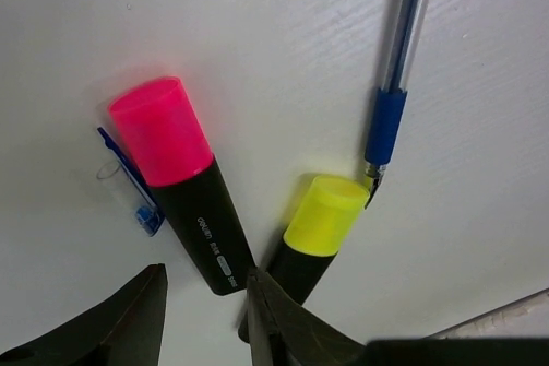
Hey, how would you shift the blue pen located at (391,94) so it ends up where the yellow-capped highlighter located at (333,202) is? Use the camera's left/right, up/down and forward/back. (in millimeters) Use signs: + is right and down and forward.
-17, 39, 17

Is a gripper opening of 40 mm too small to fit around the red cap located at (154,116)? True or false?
False

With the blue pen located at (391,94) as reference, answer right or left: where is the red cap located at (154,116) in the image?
left

